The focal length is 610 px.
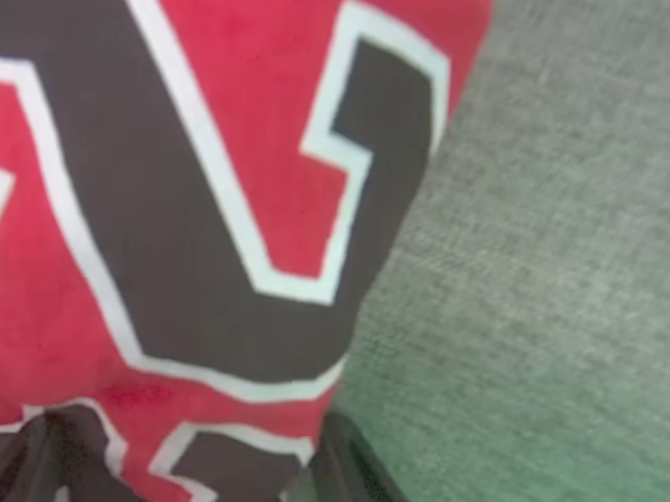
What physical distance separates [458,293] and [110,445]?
0.189 ft

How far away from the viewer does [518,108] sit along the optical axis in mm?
100

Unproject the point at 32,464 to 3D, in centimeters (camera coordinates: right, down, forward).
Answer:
(-4.4, 3.1, 8.0)

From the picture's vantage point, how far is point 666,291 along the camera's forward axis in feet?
0.32

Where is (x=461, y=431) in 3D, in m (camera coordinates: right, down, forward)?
(0.019, 0.027, 0.094)

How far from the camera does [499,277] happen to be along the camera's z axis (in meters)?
0.10

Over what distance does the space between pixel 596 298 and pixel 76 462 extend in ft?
0.27

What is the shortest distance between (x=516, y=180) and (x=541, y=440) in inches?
1.46

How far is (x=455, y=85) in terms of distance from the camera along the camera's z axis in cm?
9.9

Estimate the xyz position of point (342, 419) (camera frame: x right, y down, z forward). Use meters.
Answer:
(0.002, 0.025, 0.094)

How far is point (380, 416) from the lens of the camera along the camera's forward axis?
9.5 centimetres

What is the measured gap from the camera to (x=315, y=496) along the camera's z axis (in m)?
0.09

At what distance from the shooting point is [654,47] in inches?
3.97

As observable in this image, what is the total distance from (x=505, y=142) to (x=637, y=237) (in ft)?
0.07

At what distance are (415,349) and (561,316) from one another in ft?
0.07

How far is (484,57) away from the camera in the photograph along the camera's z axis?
0.10 m

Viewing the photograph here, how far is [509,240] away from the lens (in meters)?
0.10

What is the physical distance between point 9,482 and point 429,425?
0.207ft
